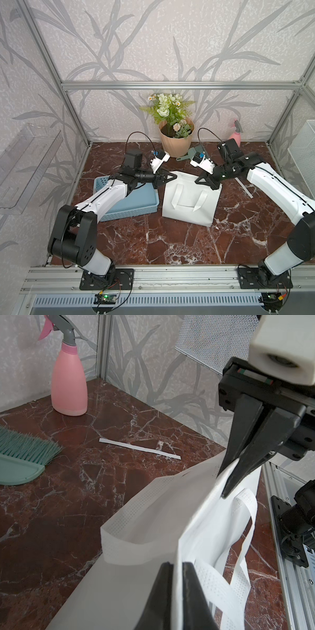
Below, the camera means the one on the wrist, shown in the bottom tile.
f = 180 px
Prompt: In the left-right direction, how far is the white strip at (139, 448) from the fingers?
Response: 10.4 cm to the left

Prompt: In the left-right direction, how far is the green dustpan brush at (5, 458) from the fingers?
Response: 30.9 cm to the left

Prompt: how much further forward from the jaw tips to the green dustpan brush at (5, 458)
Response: 23.1 cm

